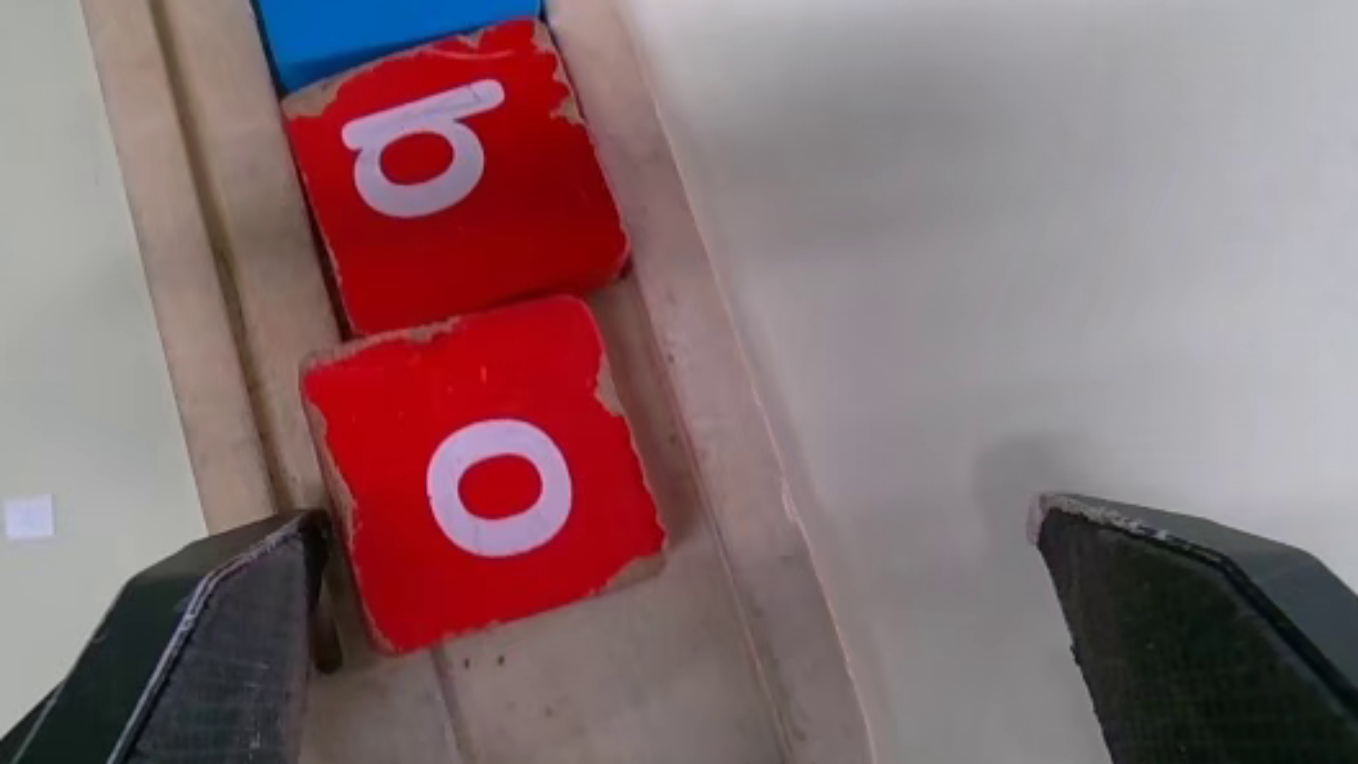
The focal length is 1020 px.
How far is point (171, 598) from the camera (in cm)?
7.2
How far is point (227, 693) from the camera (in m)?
0.073
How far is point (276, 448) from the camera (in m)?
0.107
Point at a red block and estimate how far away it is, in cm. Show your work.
Position in the image: (474, 438)
Edges: (337, 510), (625, 424)
Size in the image = sqrt((625 - 337)^2 + (510 - 424)^2) = 301 px
Real size ≈ 2.9 cm
Depth = focal length * real size / size in the image = 1020 * 2.9 / 301 = 9.8 cm
